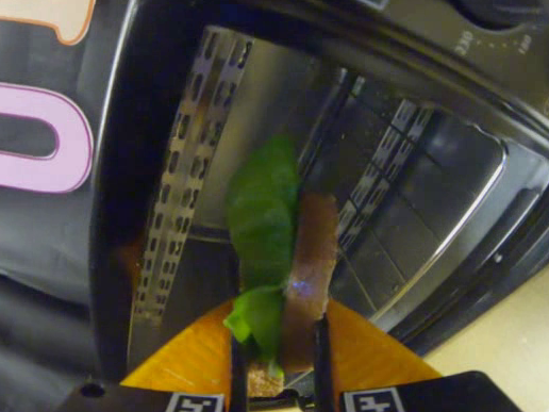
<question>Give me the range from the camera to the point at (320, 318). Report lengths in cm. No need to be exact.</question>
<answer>12 cm</answer>
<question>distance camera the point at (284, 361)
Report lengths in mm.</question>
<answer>115 mm</answer>
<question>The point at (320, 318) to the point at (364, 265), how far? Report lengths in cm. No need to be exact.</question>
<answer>11 cm</answer>
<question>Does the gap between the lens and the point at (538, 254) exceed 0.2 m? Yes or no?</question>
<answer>No</answer>
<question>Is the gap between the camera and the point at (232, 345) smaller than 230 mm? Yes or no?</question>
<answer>Yes</answer>
